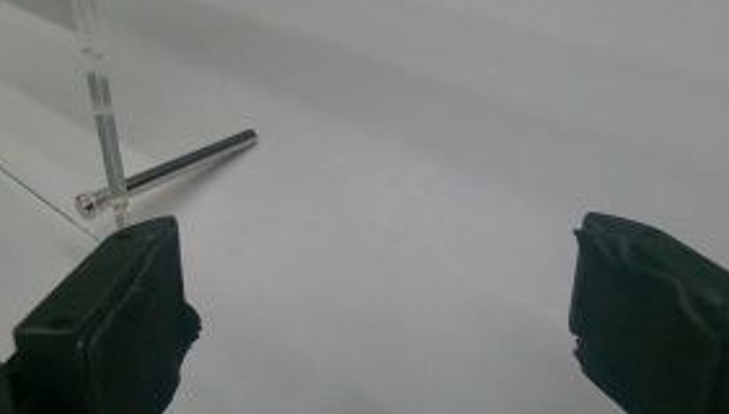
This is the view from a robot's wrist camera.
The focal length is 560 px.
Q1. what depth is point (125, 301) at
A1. Close to 7 centimetres.

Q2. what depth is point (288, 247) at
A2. Close to 17 centimetres.

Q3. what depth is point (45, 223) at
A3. Close to 18 centimetres.

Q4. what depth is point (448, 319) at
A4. Close to 15 centimetres.

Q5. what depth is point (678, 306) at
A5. Close to 7 centimetres.

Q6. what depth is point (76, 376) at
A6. Close to 6 centimetres.

